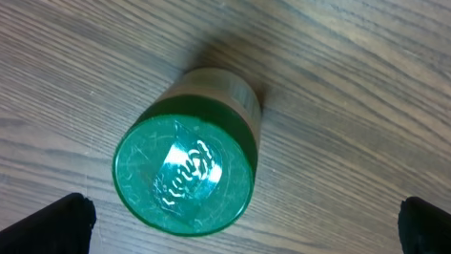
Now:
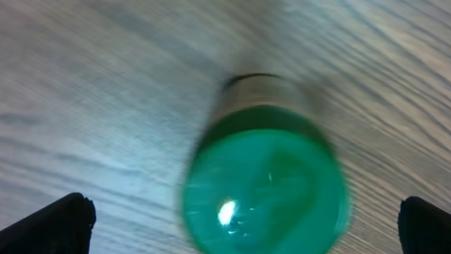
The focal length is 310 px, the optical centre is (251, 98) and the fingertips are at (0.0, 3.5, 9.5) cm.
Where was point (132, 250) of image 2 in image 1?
[121, 228]
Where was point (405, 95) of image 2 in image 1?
[340, 74]
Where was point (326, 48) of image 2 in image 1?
[257, 36]
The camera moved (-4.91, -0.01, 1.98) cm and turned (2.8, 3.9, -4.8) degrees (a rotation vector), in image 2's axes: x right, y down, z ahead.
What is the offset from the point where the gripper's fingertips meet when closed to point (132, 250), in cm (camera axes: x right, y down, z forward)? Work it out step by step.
Match in image 1: (121, 228)
Lens distortion: small
Without the rotation = (121, 228) rotated by (-2.8, -3.9, 4.8) degrees = (80, 238)
Parallax in x = 80 - 132 = -52 px
Pixels from centre = 80 - 251 = -171 px
Depth = (focal length * move right - pixels from centre * move ahead) / parallax = (310 * (-4.91) - (-171) * 1.98) / (-52) = (-1522.1 - (-338.58)) / (-52) = -1183.52 / (-52) = 22.8 cm
Right of the camera ~ -8.9 cm
Down from the camera ~ 11.3 cm
Offset = (right, down, depth) - fingertips = (-8.9, 11.3, 22.8) - (0.0, 3.5, 9.5) = (-8.9, 7.8, 13.3) cm
Between the fingers? no
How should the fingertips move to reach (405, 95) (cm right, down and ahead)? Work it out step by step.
Match in image 1: (340, 74)
Lens distortion: small
Without the rotation = (340, 74) rotated by (-2.8, -3.9, 4.8) degrees = (318, 96)
Parallax in x = 318 - 405 = -87 px
Pixels from centre = 318 - 251 = 67 px
Depth = (focal length * move right - pixels from centre * move ahead) / parallax = (310 * (-4.91) - 67 * 1.98) / (-87) = (-1522.1 - 132.66) / (-87) = -1654.76 / (-87) = 19.0 cm
Right of the camera = (x - centre x) * depth / focal length = (405 - 251) * 19.0 / 310 = 9.4 cm
Down from the camera = (y - centre y) * depth / focal length = (95 - 98) * 19.0 / 310 = -0.2 cm
Offset = (right, down, depth) - fingertips = (9.4, -0.2, 19.0) - (0.0, 3.5, 9.5) = (9.4, -3.7, 9.5) cm
Between the fingers? no
